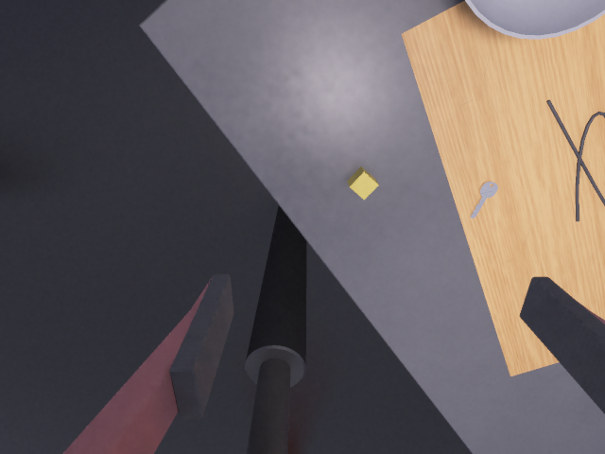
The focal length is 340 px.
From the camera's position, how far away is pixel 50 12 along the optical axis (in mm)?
1053

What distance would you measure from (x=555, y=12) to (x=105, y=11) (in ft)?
3.984

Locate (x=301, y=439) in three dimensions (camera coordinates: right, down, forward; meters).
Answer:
(-0.008, 1.198, 1.923)

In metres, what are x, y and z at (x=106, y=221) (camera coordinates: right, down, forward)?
(-0.781, -0.021, 1.357)

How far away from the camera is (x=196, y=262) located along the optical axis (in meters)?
1.432

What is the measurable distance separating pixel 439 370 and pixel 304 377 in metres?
1.323

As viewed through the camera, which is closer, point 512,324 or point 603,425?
point 512,324

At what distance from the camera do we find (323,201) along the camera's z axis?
40.7 centimetres

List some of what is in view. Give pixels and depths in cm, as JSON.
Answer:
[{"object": "key", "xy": [485, 194], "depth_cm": 39.5}, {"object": "block", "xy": [362, 183], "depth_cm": 37.2}]

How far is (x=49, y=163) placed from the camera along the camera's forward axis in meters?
1.257

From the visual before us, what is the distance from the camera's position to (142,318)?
1565 millimetres

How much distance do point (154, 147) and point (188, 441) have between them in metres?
1.676

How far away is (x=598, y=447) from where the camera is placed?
0.596 metres

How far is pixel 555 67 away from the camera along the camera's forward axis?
0.341 m

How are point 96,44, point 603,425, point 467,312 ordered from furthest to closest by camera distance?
point 96,44
point 603,425
point 467,312

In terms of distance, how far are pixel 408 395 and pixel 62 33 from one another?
2090 millimetres

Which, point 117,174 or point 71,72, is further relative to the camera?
point 117,174

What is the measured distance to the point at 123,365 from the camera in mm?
1696
